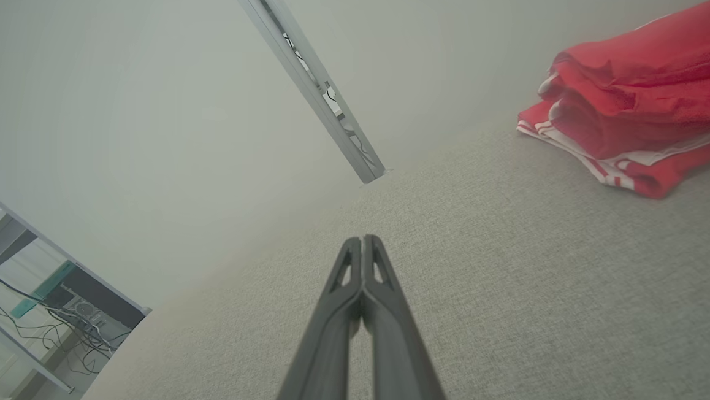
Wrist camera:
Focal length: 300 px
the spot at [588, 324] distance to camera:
15.4 cm
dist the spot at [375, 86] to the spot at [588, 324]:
64.8 cm
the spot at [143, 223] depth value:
90.8 cm
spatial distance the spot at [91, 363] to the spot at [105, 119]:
139.1 cm
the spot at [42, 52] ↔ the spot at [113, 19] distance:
20.4 cm
